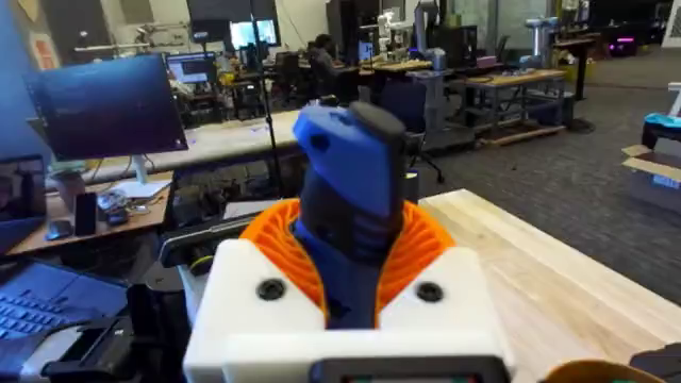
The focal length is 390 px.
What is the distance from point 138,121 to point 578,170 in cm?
350.9

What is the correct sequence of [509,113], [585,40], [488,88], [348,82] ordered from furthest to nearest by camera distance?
[585,40]
[348,82]
[509,113]
[488,88]

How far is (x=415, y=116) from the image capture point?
10.307ft

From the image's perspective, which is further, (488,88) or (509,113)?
(509,113)

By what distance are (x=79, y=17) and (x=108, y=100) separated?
2.822 metres

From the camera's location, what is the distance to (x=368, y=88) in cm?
476.0

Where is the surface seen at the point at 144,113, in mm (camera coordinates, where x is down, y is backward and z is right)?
(-282, -1509, -780)

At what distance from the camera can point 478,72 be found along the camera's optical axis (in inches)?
183.37

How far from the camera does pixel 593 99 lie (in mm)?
5982

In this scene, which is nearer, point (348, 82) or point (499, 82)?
point (499, 82)

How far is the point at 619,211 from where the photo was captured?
2.749 m

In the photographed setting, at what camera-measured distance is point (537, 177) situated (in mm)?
3456

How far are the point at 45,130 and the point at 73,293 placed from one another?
1.146 meters

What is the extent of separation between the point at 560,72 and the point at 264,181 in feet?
11.533

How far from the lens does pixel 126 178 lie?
73.33 inches

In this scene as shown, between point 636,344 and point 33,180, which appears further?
point 33,180

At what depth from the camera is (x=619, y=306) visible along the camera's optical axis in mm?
603

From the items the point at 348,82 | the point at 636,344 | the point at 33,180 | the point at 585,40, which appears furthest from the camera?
the point at 585,40

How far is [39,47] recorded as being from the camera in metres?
2.723

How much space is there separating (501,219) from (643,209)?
2543 millimetres

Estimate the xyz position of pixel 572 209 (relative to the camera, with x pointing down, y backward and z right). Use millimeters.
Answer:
(171, -2854, 1673)

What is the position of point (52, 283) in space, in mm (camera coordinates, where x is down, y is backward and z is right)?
(197, -783, -590)

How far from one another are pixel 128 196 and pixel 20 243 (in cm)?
40.4
